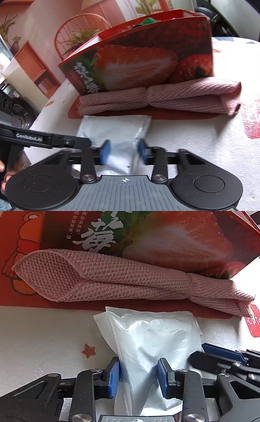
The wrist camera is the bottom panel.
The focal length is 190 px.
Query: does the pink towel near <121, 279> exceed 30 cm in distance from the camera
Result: No
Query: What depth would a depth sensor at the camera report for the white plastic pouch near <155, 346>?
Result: Looks like 15.5 cm.
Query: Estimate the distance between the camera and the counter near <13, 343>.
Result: It's about 12.7 cm away.
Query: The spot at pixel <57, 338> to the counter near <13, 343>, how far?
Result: Looks like 3.7 cm.
